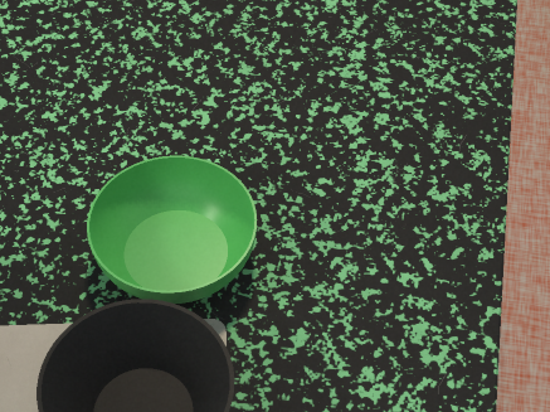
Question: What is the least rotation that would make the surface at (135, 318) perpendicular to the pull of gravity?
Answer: 60 degrees

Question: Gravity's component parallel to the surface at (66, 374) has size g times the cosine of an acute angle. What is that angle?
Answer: 30 degrees

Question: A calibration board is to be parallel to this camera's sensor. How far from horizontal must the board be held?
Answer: 38 degrees

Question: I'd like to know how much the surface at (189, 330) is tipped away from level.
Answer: 60 degrees

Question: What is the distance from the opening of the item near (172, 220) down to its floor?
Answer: 4.3 centimetres

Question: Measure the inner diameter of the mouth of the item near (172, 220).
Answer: 13.1 centimetres

